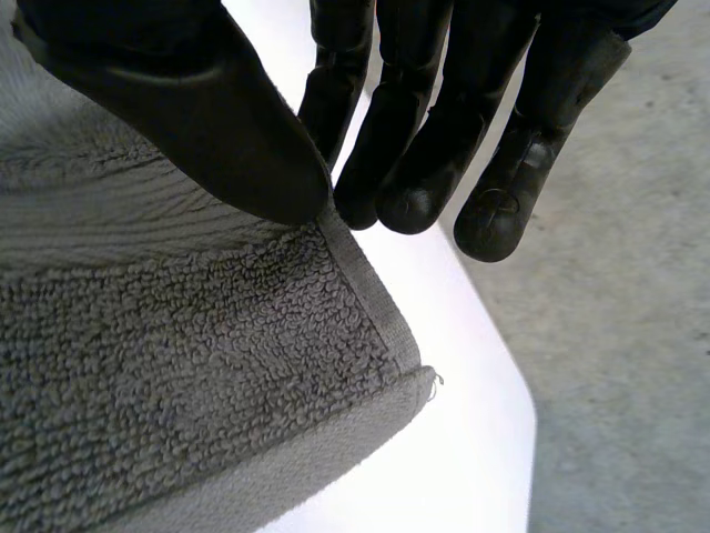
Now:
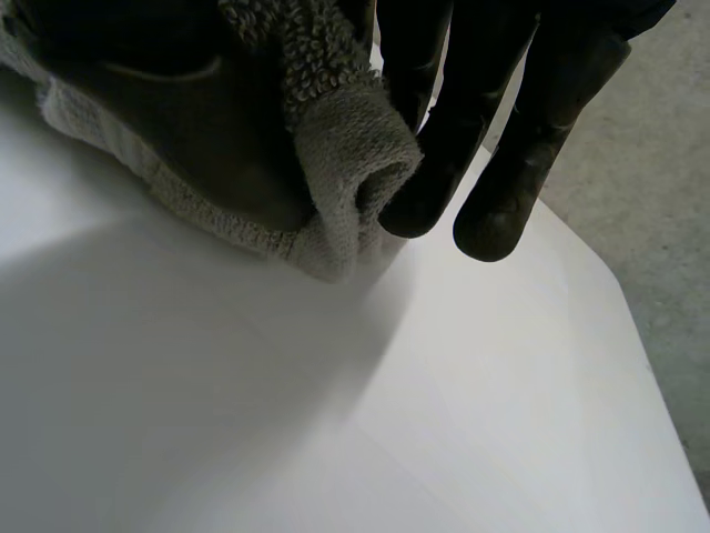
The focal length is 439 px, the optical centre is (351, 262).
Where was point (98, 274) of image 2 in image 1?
out of view
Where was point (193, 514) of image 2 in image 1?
out of view
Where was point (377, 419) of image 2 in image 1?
out of view
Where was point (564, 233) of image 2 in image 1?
[497, 359]
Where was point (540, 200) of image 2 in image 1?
[489, 313]
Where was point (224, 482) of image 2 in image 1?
out of view
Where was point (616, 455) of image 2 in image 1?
out of view
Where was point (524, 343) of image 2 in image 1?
out of view
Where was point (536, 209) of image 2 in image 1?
[477, 328]
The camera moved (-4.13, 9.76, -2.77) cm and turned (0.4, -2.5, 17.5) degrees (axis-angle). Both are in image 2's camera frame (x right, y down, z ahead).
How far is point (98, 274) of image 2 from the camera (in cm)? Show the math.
Match in image 1: out of view, so can't triangulate
Depth ≈ 12.5 cm
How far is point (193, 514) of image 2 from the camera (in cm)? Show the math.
Match in image 1: out of view, so can't triangulate
Depth ≈ 10.2 cm
